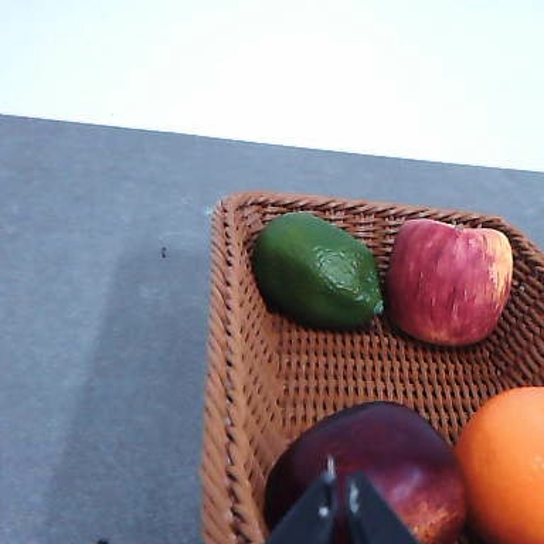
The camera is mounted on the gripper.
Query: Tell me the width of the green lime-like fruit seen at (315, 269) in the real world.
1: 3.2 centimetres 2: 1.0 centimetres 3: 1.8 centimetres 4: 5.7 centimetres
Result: 4
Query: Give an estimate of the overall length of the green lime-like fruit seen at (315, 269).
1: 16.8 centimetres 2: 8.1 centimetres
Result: 2
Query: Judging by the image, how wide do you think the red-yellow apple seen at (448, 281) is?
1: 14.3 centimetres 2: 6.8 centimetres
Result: 2
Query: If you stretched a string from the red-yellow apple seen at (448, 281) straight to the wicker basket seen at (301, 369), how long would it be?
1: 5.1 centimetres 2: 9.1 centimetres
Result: 2
